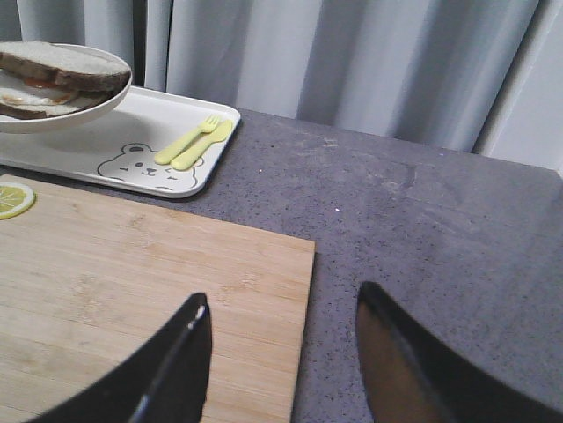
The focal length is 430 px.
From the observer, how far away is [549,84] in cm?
63.9

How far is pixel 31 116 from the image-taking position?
18.72 inches

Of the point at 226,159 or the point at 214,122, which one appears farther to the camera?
the point at 214,122

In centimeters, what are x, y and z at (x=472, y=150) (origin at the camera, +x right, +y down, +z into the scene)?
(33.3, -8.8, 74.9)

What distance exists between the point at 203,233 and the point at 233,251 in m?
0.038

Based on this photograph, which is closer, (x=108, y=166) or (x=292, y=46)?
(x=108, y=166)

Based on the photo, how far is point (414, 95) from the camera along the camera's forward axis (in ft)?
2.338

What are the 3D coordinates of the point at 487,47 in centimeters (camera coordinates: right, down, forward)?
(31.7, -23.3, 66.2)

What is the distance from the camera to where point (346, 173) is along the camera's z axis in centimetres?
60.1

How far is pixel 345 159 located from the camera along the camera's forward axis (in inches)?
25.03

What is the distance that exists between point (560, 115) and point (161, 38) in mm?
627

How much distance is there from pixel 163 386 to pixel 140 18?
0.741 metres

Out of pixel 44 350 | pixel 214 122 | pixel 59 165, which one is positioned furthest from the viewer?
pixel 214 122

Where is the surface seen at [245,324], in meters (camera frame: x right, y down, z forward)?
(-0.025, 0.095, 0.335)

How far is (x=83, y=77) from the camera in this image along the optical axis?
50.1 cm

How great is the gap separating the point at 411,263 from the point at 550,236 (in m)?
0.217

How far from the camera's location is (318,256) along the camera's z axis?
442mm

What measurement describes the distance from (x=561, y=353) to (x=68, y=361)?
0.400 meters

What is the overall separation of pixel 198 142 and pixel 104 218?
207 mm

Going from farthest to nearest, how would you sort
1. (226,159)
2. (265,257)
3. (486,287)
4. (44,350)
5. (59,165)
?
(226,159) → (59,165) → (486,287) → (265,257) → (44,350)

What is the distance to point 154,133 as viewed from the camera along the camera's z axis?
60.0cm

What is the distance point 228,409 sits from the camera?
0.913 ft

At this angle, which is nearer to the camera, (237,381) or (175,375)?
(175,375)
